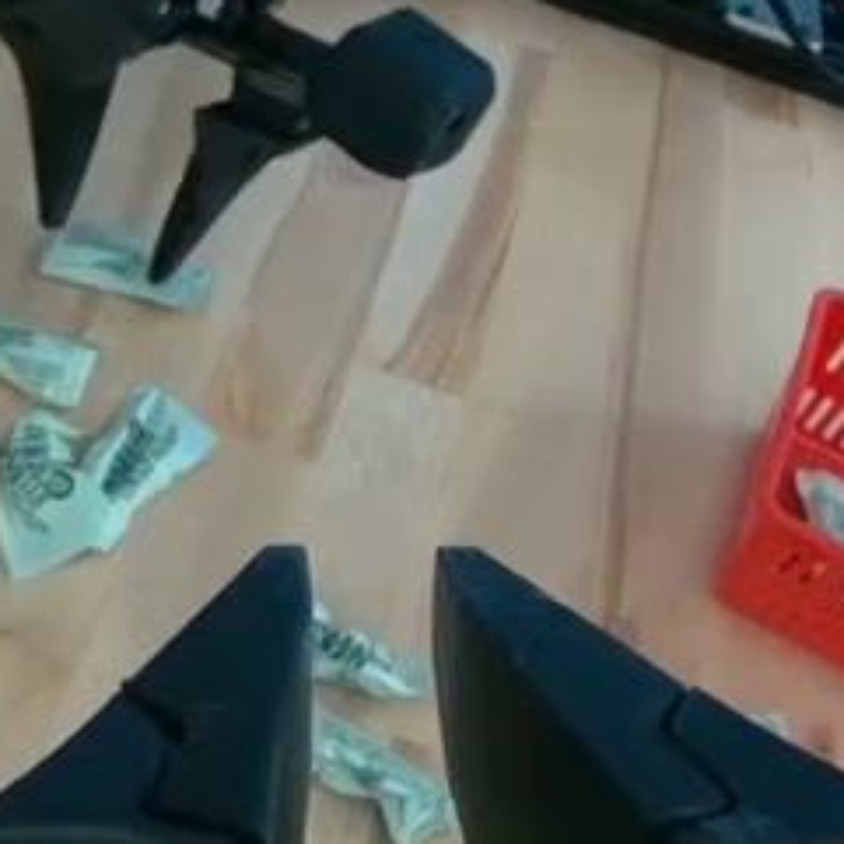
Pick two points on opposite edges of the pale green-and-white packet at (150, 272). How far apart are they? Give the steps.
Real size ≈ 5.9 cm
Edges: (45, 246), (208, 287)
Size in the image = √((208 - 45)² + (287 - 246)²) = 168 px
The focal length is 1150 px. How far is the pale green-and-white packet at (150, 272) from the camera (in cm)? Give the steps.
Depth = focal length · real size / size in the image = 1150 · 5.9 / 168 = 40.4 cm
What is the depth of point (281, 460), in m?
0.364
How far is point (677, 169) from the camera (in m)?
0.512
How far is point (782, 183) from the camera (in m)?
0.523
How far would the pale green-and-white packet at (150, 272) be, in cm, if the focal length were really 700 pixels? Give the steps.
Depth = focal length · real size / size in the image = 700 · 5.9 / 168 = 24.6 cm
